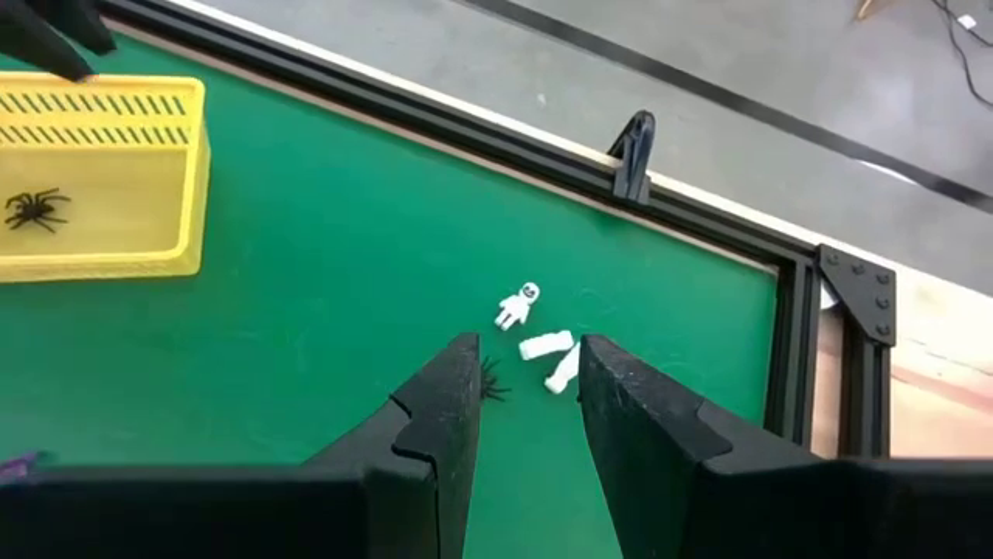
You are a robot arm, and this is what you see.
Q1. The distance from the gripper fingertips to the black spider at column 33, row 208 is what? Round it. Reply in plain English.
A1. I'd put it at 0.35 m.

